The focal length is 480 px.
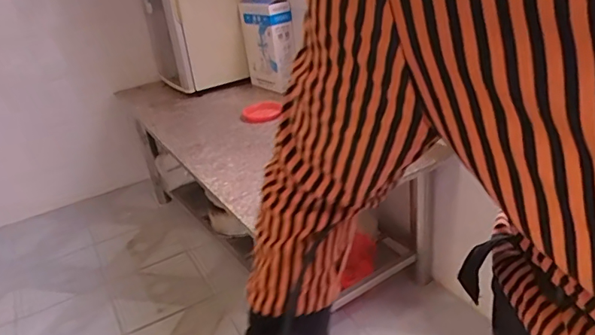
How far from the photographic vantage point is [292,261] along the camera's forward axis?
0.357 metres

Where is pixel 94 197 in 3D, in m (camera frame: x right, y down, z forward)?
(-1.172, 0.173, 2.729)

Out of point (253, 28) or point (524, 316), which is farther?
point (253, 28)

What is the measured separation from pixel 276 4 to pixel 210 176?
1.016 metres

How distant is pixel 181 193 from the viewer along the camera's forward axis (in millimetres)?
2201

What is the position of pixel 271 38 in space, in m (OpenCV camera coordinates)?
(-0.116, -0.564, 2.080)

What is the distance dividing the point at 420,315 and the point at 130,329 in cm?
95.3

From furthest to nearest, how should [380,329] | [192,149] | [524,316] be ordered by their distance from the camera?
[192,149]
[380,329]
[524,316]

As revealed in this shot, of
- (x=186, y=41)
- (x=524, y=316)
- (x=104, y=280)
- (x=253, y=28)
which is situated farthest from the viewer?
(x=186, y=41)

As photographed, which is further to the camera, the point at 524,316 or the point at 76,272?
the point at 76,272

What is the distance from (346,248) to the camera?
1.254 ft

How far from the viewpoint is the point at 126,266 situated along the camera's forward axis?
208.0cm

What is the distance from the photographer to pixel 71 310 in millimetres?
1692

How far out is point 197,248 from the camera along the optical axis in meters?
2.079

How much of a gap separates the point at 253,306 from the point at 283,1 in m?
1.902

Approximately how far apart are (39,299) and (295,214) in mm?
1847

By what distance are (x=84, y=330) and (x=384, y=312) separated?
39.17 inches

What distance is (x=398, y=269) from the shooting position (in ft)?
5.094

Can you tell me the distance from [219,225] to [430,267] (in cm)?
79.9

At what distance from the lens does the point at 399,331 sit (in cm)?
142.8

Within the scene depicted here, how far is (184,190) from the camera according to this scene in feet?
7.148

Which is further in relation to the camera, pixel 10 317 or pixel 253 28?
pixel 253 28

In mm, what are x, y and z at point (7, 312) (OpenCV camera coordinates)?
(-1096, 545, 1785)
